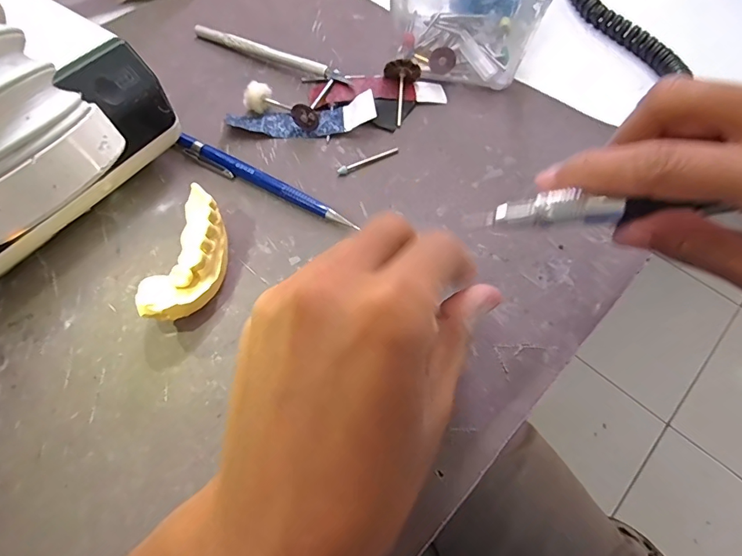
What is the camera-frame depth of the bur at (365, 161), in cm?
27.2
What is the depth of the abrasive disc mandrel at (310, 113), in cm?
28.8
